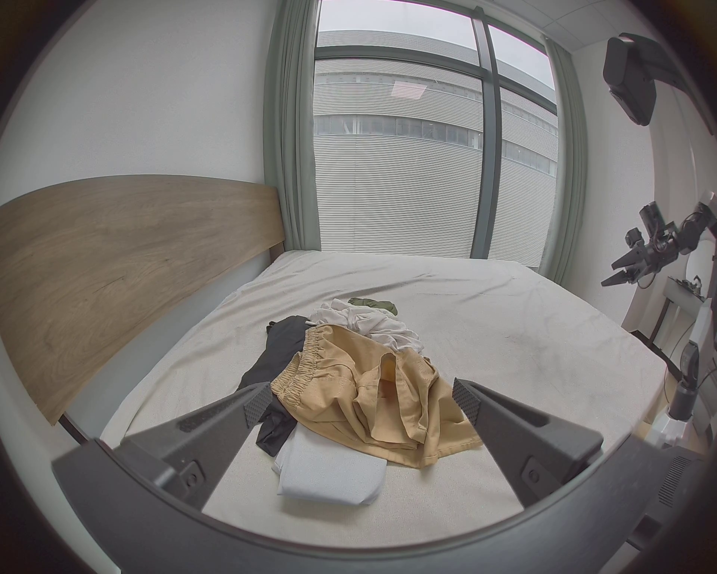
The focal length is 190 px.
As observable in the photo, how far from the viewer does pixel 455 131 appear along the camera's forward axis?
117.5 cm

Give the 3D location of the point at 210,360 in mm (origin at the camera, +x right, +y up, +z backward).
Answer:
(-369, -187, -398)

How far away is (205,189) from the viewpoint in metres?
0.571

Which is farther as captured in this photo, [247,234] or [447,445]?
[247,234]

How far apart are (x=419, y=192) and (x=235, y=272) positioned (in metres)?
1.381

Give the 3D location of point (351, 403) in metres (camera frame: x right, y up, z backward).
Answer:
(-0.007, -0.176, -0.267)

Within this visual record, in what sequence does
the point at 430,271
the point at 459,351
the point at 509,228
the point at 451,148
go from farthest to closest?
the point at 509,228 → the point at 451,148 → the point at 430,271 → the point at 459,351

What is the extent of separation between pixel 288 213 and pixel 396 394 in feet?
4.399

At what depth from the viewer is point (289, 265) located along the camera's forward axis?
3.540 feet

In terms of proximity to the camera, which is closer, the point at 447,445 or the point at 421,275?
the point at 447,445

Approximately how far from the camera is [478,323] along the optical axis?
59.2 centimetres

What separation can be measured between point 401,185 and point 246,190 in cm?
108.1

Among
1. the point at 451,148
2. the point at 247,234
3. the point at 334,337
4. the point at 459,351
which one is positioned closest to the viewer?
the point at 334,337

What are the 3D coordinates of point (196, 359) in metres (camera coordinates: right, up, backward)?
(-0.407, -0.185, -0.388)

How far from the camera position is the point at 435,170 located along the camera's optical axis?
4.299 ft

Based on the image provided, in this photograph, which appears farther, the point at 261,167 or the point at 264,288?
the point at 261,167

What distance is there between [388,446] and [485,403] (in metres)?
0.288

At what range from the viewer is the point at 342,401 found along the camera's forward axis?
0.848 ft

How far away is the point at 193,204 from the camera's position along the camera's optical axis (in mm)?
519

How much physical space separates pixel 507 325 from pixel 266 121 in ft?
5.894

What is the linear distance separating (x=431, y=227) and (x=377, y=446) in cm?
154.3

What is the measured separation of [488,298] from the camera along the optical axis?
76.4 cm

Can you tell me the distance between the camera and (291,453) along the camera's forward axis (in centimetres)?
22.0
